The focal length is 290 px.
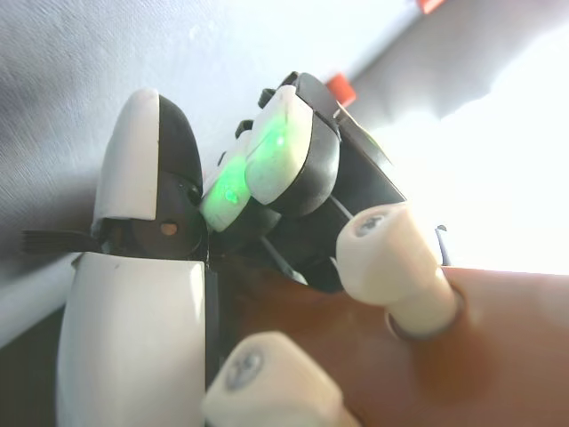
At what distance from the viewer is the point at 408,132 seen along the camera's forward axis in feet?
1.477

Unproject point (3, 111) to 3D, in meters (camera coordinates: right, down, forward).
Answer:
(-0.094, -0.036, 0.088)

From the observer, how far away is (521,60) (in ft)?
1.036

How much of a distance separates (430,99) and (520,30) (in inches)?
4.66

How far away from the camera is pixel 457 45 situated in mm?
345

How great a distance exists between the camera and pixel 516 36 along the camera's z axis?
1.000 feet

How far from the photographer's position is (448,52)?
1.165ft

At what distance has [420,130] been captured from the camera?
43.8 cm

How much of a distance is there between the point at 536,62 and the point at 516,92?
0.035 m

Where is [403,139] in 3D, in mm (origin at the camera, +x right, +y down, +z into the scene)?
(157, -139, 464)

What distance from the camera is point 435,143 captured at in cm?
43.8

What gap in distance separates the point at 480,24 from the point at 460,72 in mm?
52

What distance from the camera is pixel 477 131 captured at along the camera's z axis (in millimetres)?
393

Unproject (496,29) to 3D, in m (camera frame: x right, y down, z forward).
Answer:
(0.209, -0.215, 0.313)

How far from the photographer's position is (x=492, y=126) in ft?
1.247
